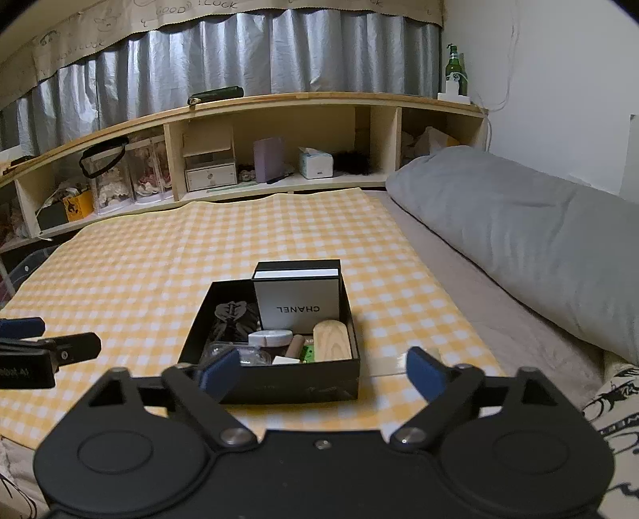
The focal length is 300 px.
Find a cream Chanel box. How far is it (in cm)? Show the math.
Pixel: (298, 294)
Edges: (256, 298), (339, 296)
Span in the image = sqrt((339 - 256)**2 + (298 - 296)**2) = 83 px
Real span ~ 10.6 cm
Depth = focal length * real span / span in the image = 300 * 10.6 / 83 = 38.3 cm
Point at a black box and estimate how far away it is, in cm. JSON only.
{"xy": [334, 381], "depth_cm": 29.3}
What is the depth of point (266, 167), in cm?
87.8
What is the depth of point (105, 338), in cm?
38.5
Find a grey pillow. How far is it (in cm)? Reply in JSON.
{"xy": [560, 244], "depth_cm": 37.1}
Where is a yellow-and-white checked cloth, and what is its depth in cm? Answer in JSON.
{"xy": [131, 280], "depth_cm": 52.2}
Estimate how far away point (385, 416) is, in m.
0.29
